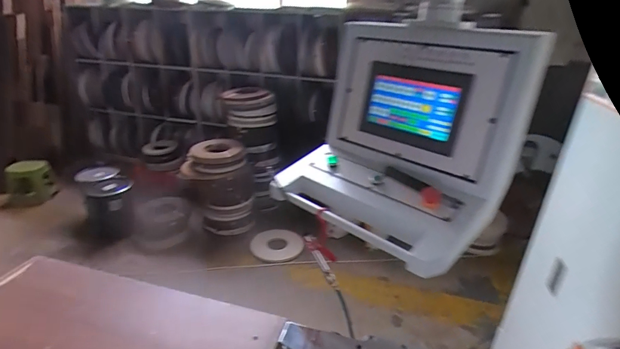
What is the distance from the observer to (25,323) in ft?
2.788

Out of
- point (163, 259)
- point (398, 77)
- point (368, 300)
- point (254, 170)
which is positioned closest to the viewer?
point (398, 77)

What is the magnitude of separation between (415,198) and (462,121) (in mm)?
212

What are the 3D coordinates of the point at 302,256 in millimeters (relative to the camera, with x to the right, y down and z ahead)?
(-54, 597, 2544)

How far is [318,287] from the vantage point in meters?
2.401

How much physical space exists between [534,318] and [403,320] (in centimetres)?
91.9

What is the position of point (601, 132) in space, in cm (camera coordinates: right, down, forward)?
(81.6, -11.6, 98.1)

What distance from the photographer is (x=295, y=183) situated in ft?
3.189

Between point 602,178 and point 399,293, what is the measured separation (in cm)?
154.8

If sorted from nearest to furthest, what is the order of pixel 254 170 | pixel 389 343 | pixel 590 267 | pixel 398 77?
pixel 389 343
pixel 398 77
pixel 590 267
pixel 254 170

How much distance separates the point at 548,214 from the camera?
1140 mm

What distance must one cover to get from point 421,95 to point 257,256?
78.44 inches

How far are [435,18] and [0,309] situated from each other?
130.9 centimetres

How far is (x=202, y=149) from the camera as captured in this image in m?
2.714

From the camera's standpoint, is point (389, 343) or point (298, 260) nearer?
point (389, 343)

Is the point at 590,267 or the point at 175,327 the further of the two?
the point at 590,267

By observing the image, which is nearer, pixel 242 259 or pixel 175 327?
pixel 175 327

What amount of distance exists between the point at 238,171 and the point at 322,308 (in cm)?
114.6

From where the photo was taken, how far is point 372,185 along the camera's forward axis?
890mm

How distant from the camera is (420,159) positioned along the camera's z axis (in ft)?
3.017

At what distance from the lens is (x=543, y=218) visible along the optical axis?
1152 millimetres

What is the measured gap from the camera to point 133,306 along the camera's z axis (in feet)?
3.017

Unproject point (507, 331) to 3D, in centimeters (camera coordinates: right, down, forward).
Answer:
(72.2, 57.3, 128.0)
